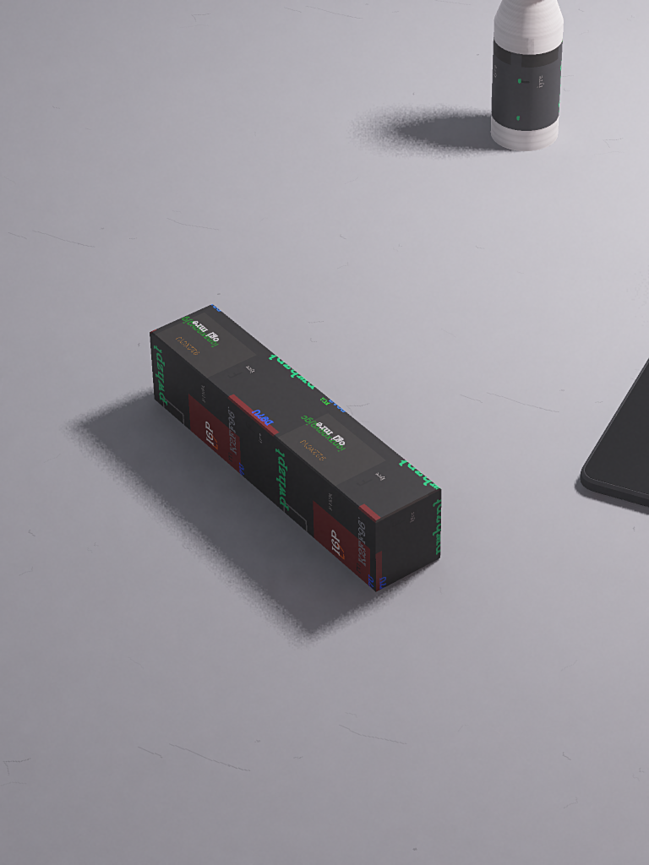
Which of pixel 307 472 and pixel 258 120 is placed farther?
pixel 258 120

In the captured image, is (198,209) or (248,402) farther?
(198,209)

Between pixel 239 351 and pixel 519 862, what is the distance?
34.7 cm

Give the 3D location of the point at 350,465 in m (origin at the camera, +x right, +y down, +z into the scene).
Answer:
(0.013, 0.016, 1.294)

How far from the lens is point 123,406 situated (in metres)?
1.410

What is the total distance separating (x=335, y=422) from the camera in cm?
132.0

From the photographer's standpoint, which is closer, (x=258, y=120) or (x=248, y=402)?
(x=248, y=402)

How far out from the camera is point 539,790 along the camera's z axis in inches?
46.64

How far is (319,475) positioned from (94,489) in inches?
5.37

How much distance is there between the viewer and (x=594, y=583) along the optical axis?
129.3cm

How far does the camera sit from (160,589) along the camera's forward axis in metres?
1.295

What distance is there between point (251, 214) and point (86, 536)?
304 millimetres

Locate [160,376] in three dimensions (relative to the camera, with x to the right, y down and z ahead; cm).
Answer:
(-8.9, -3.0, 139.5)

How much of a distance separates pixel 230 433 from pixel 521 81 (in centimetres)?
35.0

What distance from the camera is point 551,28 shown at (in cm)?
155.4

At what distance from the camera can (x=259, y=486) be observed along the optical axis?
1350mm

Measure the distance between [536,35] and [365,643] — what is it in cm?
46.1

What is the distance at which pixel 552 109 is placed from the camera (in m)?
1.591

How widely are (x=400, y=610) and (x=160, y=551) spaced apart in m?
0.130

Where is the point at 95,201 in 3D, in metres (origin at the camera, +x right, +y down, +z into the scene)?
(-0.140, -0.141, 1.567)

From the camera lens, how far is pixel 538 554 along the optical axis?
1.311 metres
